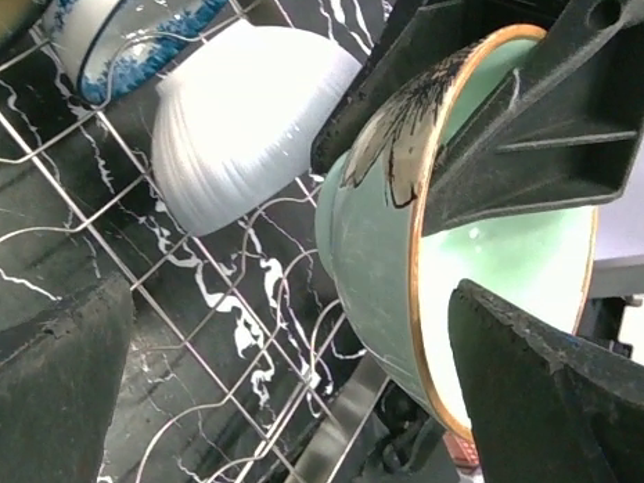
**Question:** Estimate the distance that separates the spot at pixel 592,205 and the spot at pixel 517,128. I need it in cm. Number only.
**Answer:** 4.8

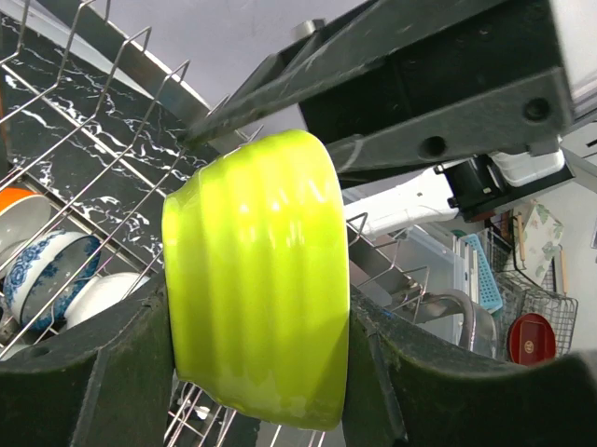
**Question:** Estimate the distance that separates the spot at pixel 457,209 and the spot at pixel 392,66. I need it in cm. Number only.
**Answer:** 40.9

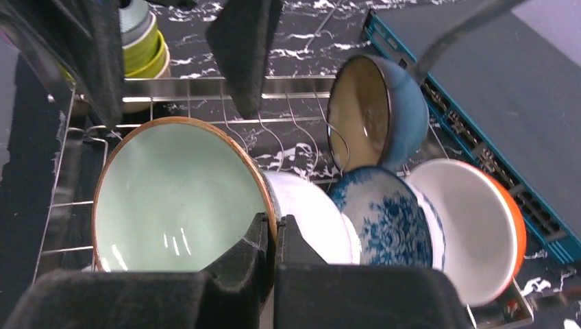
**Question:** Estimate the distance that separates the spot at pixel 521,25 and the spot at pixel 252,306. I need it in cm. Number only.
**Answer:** 65.0

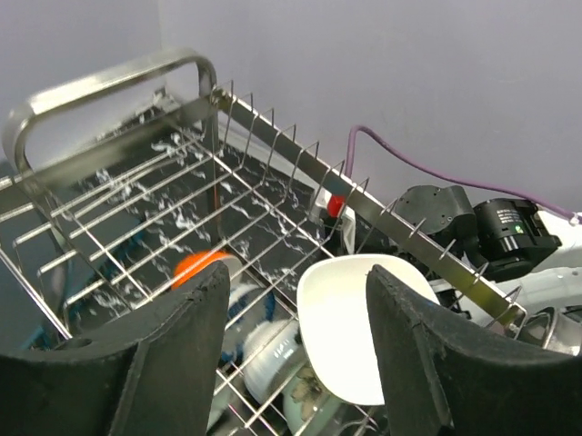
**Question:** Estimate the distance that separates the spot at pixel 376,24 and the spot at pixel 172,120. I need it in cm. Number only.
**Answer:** 42.1

